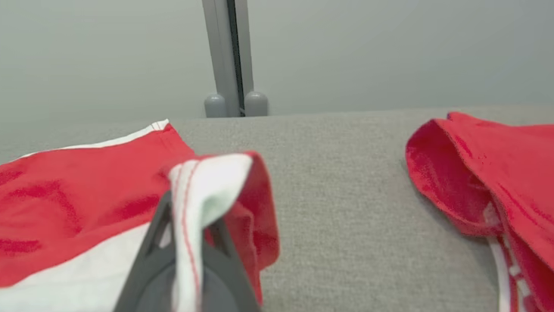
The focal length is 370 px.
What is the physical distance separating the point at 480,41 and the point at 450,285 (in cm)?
48.9

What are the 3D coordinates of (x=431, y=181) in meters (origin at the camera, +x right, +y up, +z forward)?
(0.096, -0.017, 0.264)

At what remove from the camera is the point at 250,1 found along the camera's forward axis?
0.568 m

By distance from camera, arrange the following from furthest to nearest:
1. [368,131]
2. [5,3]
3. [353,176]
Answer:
[5,3]
[368,131]
[353,176]

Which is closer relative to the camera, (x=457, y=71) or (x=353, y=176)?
(x=353, y=176)

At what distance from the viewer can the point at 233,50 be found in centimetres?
62.4

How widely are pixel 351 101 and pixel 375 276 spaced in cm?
48.1

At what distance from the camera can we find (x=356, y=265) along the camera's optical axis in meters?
0.215

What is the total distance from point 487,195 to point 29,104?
2.537 feet

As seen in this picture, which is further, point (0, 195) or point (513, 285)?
point (0, 195)

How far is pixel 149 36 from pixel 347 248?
51.2 centimetres

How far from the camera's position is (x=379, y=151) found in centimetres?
30.7

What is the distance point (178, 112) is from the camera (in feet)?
2.213

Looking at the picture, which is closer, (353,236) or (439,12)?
(353,236)

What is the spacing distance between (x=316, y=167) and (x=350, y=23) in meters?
0.362

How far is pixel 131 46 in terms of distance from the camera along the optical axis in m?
0.607

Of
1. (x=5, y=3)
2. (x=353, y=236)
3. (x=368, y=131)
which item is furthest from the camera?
(x=5, y=3)

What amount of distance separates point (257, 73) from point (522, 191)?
47.8cm

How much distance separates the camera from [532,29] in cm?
58.5

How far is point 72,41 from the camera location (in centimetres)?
60.3

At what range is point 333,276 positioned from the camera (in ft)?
0.688

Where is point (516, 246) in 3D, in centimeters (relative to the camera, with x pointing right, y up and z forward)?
(10.8, -4.2, 19.3)

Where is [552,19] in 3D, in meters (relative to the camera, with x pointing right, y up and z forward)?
(0.356, 0.178, 0.576)
